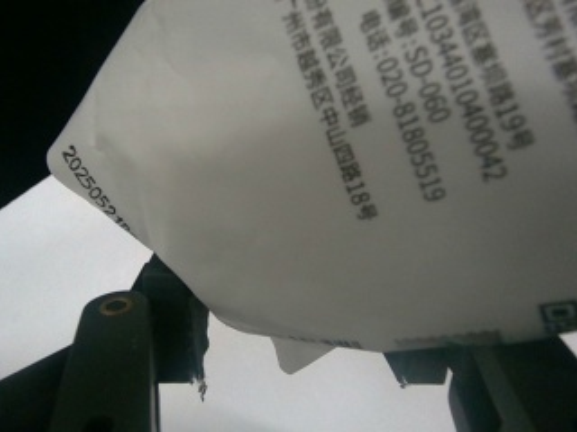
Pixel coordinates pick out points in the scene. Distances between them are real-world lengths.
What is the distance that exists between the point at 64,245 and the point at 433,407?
0.878 feet

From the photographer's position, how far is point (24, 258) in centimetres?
28.3

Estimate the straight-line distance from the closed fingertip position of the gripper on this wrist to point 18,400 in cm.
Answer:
7.3

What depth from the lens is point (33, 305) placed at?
24.0 cm

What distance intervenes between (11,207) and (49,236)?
0.091 meters

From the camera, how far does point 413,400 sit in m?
0.162

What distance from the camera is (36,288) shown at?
25.2cm

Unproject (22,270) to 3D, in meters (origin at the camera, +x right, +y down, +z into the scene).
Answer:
(-0.196, 0.041, 0.271)

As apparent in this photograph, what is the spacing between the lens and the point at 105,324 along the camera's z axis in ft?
0.216

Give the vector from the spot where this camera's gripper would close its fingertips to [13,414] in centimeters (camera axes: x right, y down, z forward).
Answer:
(-3.9, 2.3, -5.9)

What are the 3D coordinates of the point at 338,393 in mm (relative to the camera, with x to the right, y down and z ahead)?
(21, 75, 168)

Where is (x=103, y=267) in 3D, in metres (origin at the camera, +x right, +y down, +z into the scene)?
(-0.127, 0.035, 0.259)

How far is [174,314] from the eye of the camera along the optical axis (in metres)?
0.078

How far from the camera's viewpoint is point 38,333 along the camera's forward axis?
22.0 centimetres

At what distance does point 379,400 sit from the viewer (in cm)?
16.4

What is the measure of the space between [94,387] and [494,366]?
5.9cm

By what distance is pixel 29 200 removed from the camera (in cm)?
35.5

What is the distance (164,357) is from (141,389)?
0.086ft

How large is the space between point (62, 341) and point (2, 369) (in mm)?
34
